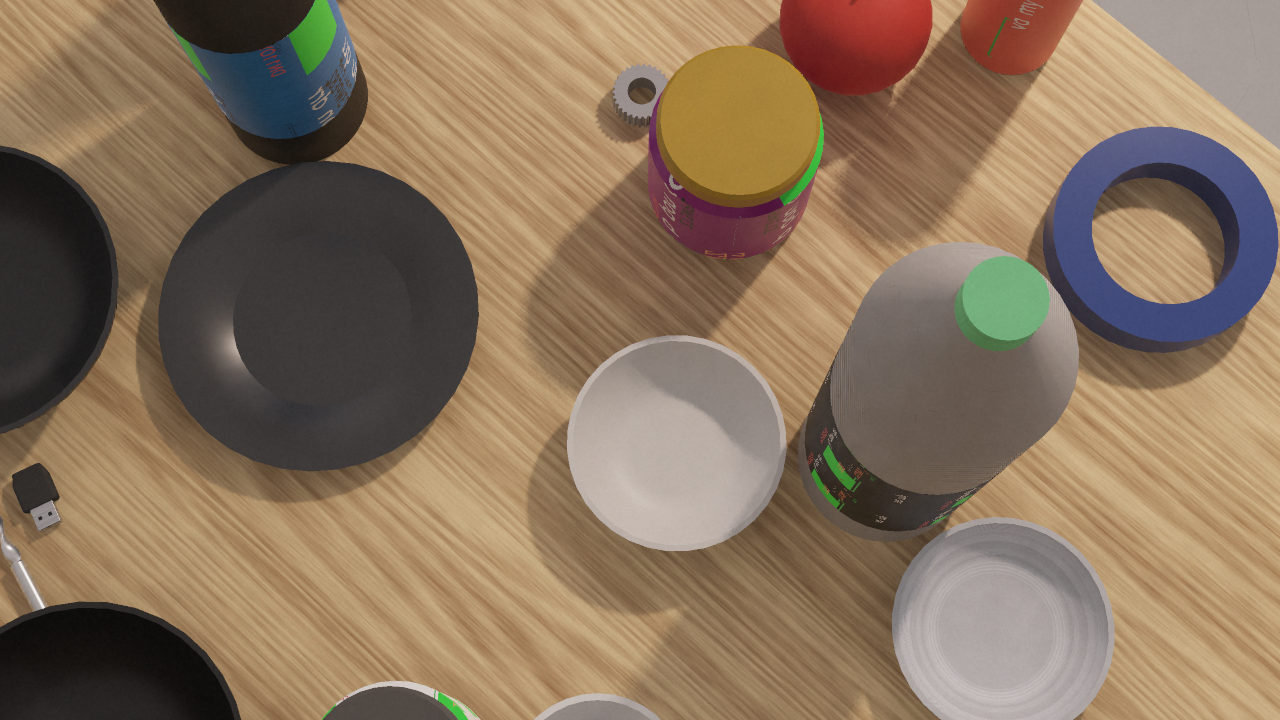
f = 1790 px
In this image, the depth of the plug at pixel [37, 495] is roughly ninety centimetres.
Comparing the bottle at pixel [936, 389] with the jar at pixel [733, 152], the nearer to the camera is the bottle.
In this image, the depth of pixel [408, 715] is roughly seventy-eight centimetres.
A string stretched from the jar at pixel [733, 152] to the bottle at pixel [936, 389] would measure twenty-three centimetres.
